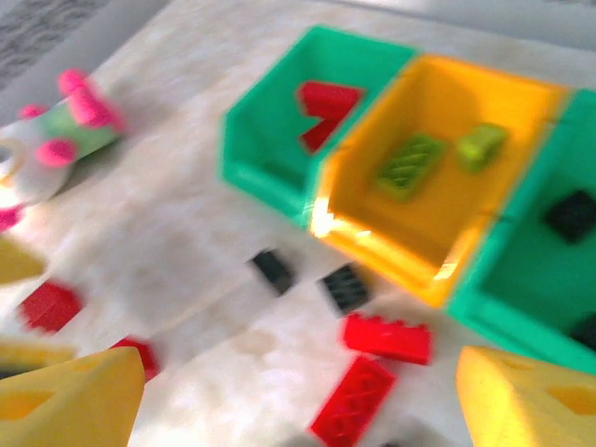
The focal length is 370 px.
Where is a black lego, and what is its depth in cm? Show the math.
Location: (570, 214)
Endpoints: (559, 201), (588, 232)
Size in pixels = sqrt((588 - 559)^2 + (232 - 201)^2) = 42 px
Real size: about 3.0 cm
Depth = focal length * real size / size in pixels = 370 * 3.0 / 42 = 26.4 cm
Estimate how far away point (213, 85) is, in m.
0.496
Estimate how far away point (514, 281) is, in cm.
27.9
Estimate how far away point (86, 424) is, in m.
0.070
